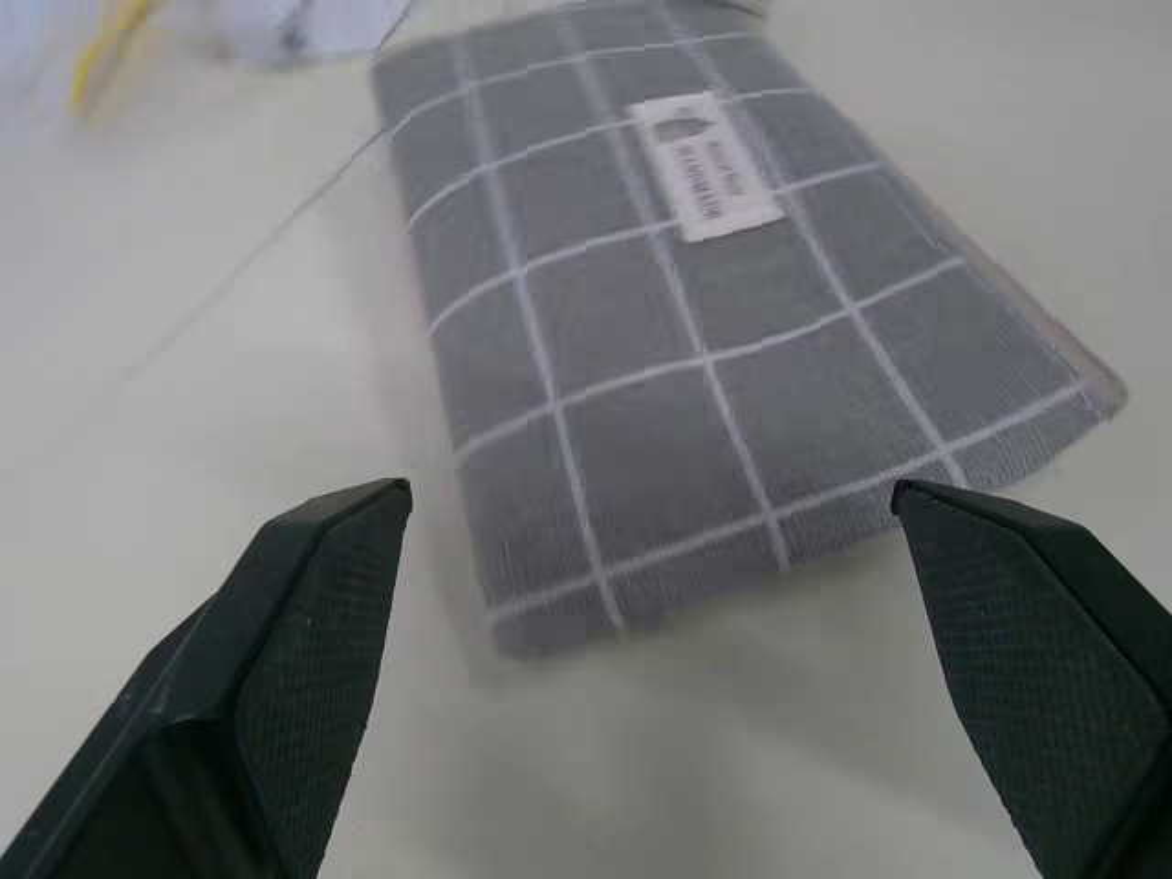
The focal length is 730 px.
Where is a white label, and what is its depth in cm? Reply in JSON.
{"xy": [715, 187], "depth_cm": 17.4}
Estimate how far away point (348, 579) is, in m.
0.080
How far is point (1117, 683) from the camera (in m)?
0.060
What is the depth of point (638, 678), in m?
0.132
